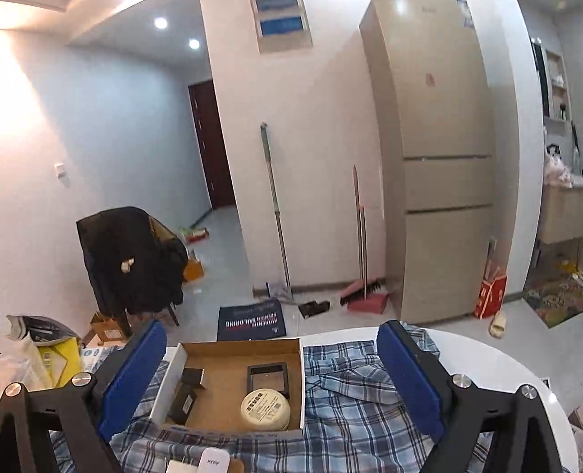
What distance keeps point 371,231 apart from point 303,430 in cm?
156.4

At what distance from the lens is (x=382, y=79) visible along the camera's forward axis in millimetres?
1173

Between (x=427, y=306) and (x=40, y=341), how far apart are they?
1.712 metres

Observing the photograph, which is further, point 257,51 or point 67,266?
point 67,266

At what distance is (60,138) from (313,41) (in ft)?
6.326

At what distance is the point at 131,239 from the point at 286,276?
104.6 centimetres

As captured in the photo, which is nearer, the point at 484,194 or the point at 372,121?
the point at 484,194

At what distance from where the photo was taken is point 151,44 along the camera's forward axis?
2285mm

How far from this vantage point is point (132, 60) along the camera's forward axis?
2.341 metres

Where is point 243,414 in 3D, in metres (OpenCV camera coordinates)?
(-0.063, 0.252, 0.329)

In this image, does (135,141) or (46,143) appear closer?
(46,143)

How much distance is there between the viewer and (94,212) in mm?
1873

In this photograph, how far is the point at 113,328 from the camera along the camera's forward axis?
1567mm

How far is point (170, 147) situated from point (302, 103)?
2470mm

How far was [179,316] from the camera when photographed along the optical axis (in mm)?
1870

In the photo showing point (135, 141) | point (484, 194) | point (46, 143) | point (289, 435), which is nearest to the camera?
point (289, 435)

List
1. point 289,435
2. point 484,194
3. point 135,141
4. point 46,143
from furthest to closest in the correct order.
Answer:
point 135,141, point 46,143, point 484,194, point 289,435

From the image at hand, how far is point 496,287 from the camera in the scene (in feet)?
4.271

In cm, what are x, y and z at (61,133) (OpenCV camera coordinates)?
(-173.9, -82.3, 146.3)

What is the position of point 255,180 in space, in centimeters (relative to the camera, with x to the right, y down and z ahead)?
(-22.3, -35.0, 170.6)

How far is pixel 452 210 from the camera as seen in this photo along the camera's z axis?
118.9 centimetres

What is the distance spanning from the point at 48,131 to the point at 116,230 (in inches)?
42.64

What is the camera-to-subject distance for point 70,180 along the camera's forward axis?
1602 mm
